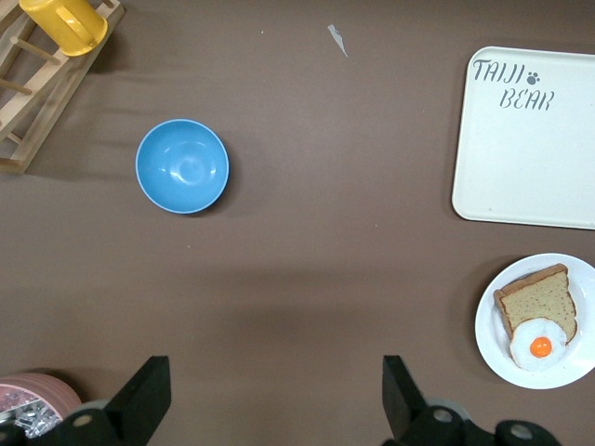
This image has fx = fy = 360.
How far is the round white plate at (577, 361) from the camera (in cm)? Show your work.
Real size ≈ 21.5 cm
Edges: (535, 255), (535, 388)
Size in pixels = 388 - 255 = 133 px
Distance = focal length * real size / size in pixels = 360 * 21.5 / 133 = 58.2 cm
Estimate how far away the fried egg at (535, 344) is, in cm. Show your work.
Real size ≈ 8.5 cm
Edges: (510, 344), (565, 344)
Size in pixels = 565 - 510 = 55 px
Distance = focal length * real size / size in pixels = 360 * 8.5 / 55 = 55.6 cm
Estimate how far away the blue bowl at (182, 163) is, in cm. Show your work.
Real size ≈ 13.8 cm
Edges: (182, 119), (182, 213)
Size in pixels = 213 - 119 = 94 px
Distance = focal length * real size / size in pixels = 360 * 13.8 / 94 = 52.9 cm
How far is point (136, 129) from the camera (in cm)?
56.9
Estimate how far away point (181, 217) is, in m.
0.581
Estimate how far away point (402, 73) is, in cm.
55.7
